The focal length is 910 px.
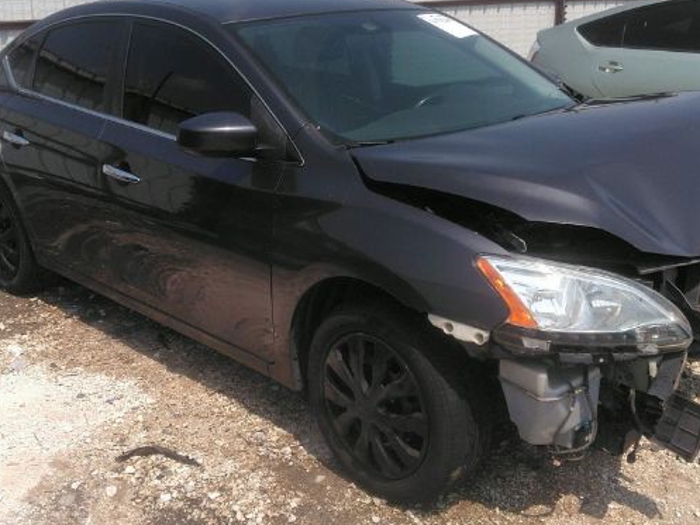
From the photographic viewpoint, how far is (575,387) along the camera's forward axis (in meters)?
2.73

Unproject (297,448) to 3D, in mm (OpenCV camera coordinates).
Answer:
(-206, 733, 3627)

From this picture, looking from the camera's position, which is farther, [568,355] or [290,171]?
[290,171]

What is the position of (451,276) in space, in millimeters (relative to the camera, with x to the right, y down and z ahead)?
(307, 42, 2761)

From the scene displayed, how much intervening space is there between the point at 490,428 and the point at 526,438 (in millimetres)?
210

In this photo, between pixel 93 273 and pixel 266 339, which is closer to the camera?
pixel 266 339

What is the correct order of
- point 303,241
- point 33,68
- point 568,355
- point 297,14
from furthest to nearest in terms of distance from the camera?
point 33,68
point 297,14
point 303,241
point 568,355

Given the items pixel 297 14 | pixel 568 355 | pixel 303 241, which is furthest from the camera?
pixel 297 14

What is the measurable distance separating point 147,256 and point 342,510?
1.46 m

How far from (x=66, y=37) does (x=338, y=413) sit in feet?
8.44

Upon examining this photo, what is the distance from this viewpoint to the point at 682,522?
124 inches

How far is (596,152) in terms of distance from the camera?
9.91 ft

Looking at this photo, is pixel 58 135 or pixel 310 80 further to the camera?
pixel 58 135

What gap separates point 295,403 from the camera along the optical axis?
3.98 metres

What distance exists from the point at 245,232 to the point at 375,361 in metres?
0.73

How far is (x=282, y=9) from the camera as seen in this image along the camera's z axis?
397 cm

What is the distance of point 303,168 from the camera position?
3.25 meters

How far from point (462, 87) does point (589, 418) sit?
1.63m

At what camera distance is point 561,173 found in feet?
9.39

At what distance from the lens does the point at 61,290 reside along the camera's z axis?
5436 mm

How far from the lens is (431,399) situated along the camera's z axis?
9.58ft

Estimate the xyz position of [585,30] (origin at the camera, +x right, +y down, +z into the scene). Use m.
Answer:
(2.23, -2.20, 8.52)

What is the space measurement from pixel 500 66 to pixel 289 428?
1.89 metres
